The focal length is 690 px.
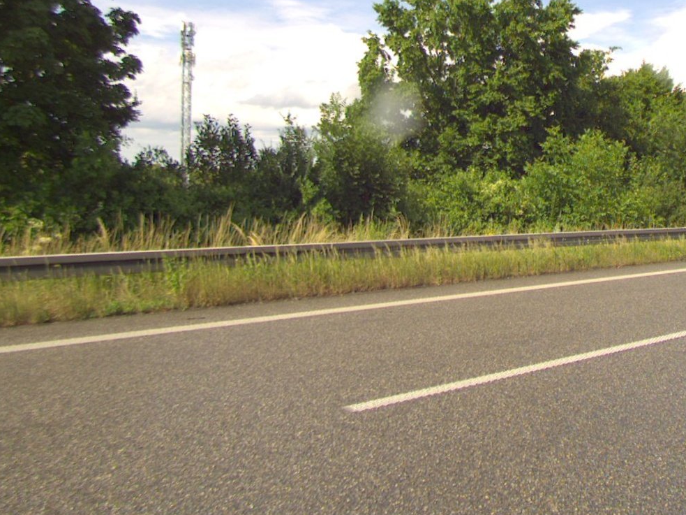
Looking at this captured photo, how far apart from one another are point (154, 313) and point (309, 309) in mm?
1944

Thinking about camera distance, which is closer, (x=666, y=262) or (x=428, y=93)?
(x=666, y=262)

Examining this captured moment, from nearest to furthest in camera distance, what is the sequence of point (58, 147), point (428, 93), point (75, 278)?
point (75, 278) → point (58, 147) → point (428, 93)

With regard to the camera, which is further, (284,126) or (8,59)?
(284,126)

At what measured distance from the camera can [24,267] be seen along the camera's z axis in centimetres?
949

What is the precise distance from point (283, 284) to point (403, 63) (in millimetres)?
15202

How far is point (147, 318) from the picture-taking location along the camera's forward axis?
9083 mm

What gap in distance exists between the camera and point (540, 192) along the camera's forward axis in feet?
63.1

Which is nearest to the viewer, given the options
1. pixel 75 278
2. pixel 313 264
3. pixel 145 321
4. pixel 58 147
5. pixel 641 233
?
pixel 145 321

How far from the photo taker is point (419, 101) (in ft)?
83.9

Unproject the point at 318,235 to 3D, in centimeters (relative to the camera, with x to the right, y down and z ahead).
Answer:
(-45, -43, 1385)

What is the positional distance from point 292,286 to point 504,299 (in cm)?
322

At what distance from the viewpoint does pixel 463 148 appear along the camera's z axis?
26.7 meters

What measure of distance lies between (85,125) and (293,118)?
5.46 meters

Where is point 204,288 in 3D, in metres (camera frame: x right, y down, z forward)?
(-1.85, 0.39, 10.06)

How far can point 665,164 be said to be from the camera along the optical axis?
23.2m

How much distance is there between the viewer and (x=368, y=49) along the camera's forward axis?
25014mm

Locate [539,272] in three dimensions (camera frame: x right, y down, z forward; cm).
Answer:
(384, 31, 1321)

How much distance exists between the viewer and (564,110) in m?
25.1

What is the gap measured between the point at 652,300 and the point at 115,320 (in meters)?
7.16

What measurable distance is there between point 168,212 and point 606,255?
910 cm

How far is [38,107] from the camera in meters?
12.8

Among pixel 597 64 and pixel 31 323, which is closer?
pixel 31 323
